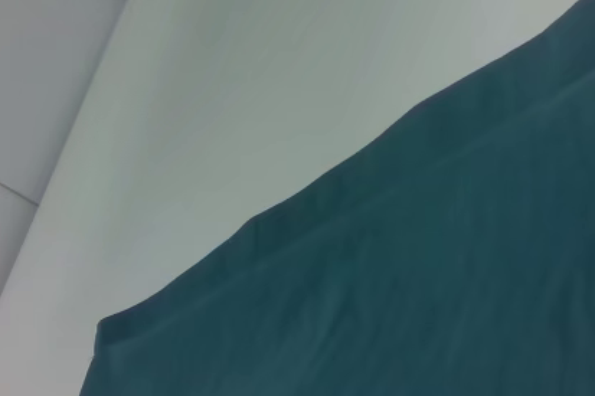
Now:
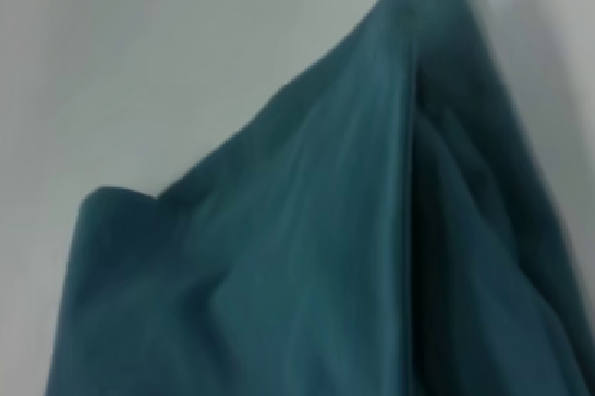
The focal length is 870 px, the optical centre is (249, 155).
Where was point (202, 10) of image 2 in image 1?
[277, 149]
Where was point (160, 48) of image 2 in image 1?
[235, 182]
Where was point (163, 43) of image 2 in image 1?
[238, 178]
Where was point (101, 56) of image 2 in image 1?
[177, 185]
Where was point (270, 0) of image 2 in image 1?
[342, 145]
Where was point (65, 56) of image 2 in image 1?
[142, 183]
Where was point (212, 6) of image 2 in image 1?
[287, 146]
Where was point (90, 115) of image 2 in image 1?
[163, 241]
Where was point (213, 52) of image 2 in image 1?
[286, 190]
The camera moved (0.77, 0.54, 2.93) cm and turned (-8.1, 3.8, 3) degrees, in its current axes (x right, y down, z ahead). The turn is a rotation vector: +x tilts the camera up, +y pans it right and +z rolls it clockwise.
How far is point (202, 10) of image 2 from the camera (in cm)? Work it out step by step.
In image 1: (277, 149)
Lens distortion: small
Corrected for the turn = (277, 149) rotated by (8.1, -3.8, -3) degrees = (216, 25)
Disparity in y = 25 - 10 = 15 px
Pixels from centre = 25 - 155 = -130 px
Depth = (focal length · move down - pixels from centre · move ahead) / disparity = (870 · 0.54 - (-130) · 2.93) / 15 = (469.8 - (-380.9)) / 15 = 850.7 / 15 = 56.7 cm
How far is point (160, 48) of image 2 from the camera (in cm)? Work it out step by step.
In image 1: (235, 182)
Lens distortion: small
Corrected for the turn = (235, 182) rotated by (8.1, -3.8, -3) degrees = (175, 61)
Disparity in x = 175 - 160 = 15 px
Pixels from centre = 175 - 249 = -74 px
Depth = (focal length · move right - pixels from centre · move ahead) / disparity = (870 · 0.77 - (-74) · 2.93) / 15 = (669.9 - (-216.82)) / 15 = 886.72 / 15 = 59.1 cm
